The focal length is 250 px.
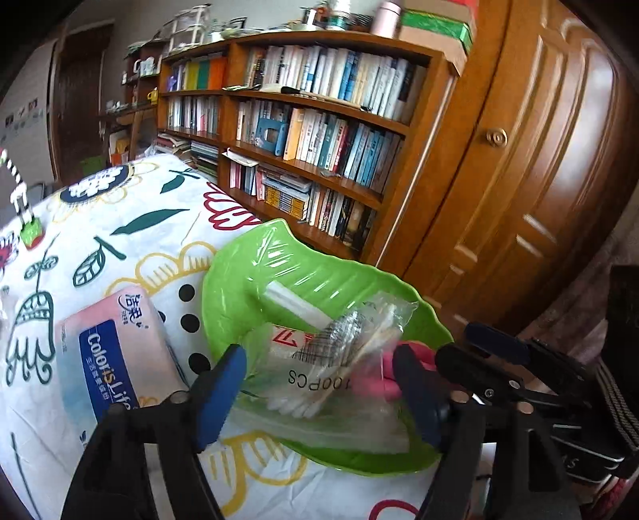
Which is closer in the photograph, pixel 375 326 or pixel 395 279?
pixel 375 326

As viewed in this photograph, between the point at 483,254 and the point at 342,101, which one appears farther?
the point at 483,254

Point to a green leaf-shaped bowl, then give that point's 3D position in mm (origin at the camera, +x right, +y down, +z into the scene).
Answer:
(319, 275), at (-2, -6, 243)

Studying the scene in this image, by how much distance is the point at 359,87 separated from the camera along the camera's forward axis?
0.598 meters

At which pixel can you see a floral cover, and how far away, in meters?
(120,223), 0.238 meters

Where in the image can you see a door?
(539, 180)

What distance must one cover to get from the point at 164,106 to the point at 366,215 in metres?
1.504

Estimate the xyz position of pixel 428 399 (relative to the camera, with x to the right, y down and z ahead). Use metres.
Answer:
(0.038, 0.041, 0.074)

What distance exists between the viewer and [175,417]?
0.192ft

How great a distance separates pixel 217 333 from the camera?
14.6 cm

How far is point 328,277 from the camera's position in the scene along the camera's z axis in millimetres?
244

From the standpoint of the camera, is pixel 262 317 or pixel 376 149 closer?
pixel 262 317

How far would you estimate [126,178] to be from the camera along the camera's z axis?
12.34 inches

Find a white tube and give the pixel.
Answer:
(295, 304)

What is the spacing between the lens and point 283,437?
0.372 ft

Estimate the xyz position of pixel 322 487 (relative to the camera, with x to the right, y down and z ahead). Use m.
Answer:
(0.000, 0.140, 0.125)

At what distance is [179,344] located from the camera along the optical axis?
17.1cm

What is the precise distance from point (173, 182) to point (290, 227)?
2.186 feet

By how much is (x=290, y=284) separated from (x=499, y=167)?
32.11 inches

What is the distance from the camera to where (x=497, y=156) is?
58.0cm

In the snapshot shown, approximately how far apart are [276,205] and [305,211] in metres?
0.156
